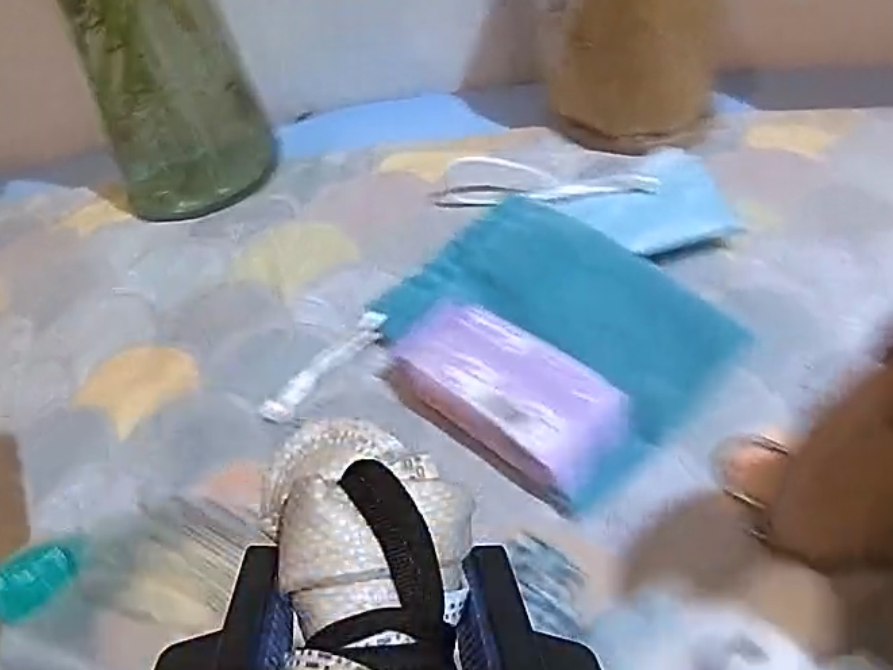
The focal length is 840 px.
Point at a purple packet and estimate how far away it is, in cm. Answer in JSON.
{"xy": [511, 403], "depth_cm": 27.7}
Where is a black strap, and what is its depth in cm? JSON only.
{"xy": [408, 543], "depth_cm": 11.7}
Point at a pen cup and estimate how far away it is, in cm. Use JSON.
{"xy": [623, 24], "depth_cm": 34.3}
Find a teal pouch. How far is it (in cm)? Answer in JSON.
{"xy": [573, 307], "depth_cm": 30.7}
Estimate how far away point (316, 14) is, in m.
0.443
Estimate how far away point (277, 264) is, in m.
0.380
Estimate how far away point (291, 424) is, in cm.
31.8
